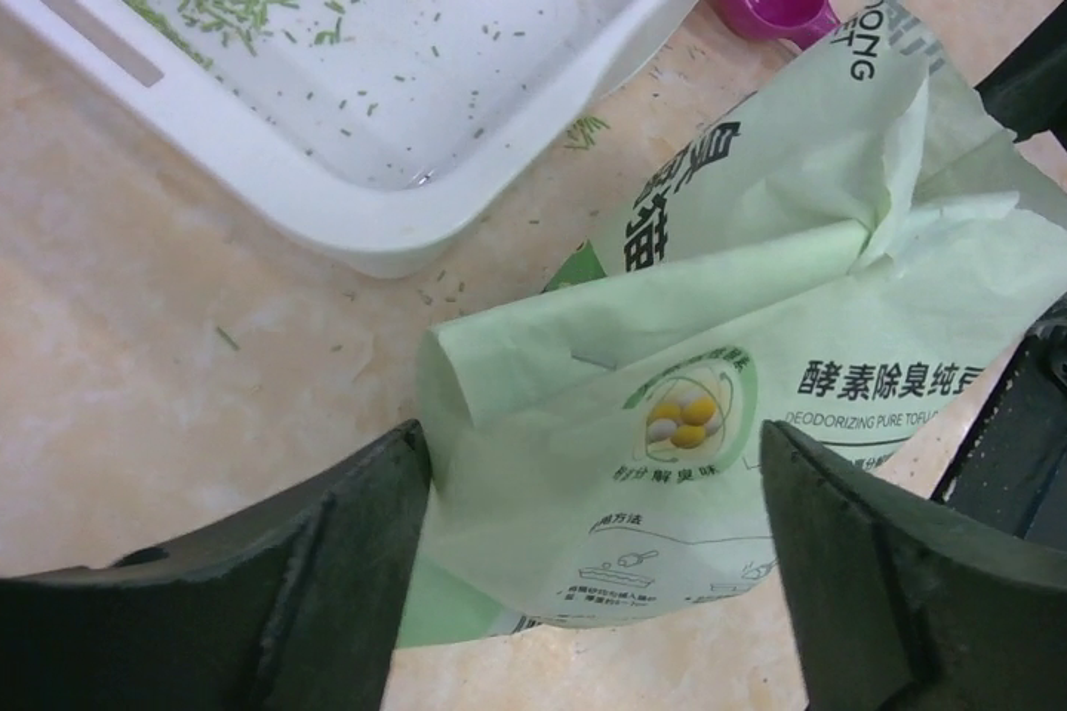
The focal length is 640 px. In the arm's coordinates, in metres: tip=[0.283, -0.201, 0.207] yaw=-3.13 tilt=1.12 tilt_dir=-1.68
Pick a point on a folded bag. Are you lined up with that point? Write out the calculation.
Folded bag: pixel (787, 341)
Spot straight below the gripper: (595, 438)
Error right in the image ≈ 0.047 m
Error up in the image ≈ 0.024 m
Image right, in the arm's axes = (cos(yaw), sin(yaw)) = (cos(-3.13), sin(-3.13)) = (-1.000, -0.012)
Image up, in the arm's axes = (-sin(yaw), cos(yaw)) = (0.012, -1.000)
Move = error right * image right + error up * image up = 0.047 * (-1.000, -0.012) + 0.024 * (0.012, -1.000) = (-0.047, -0.025) m
Goal = tip + move = (0.283, -0.201) + (-0.047, -0.025) = (0.236, -0.226) m
Distance to move = sqrt((-0.047)^2 + (-0.025)^2) = 0.053 m
Lined up (within 0.02 m)? 0.053 >= 0.02, so no
